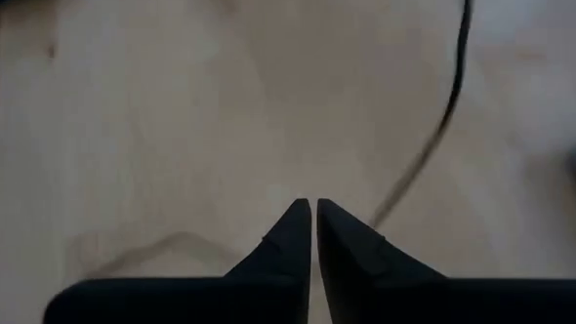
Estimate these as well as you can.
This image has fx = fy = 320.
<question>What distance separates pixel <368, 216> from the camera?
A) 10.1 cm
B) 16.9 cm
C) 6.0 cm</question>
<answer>B</answer>
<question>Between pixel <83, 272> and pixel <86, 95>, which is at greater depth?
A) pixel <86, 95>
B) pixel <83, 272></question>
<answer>A</answer>
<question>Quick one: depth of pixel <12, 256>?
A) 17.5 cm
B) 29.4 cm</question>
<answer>A</answer>
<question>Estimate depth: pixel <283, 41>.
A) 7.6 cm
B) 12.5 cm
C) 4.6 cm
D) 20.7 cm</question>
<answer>D</answer>
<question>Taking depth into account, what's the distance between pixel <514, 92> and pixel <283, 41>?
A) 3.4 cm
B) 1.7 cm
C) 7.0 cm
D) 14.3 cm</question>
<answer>D</answer>
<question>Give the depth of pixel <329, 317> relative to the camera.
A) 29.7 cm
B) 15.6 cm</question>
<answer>B</answer>
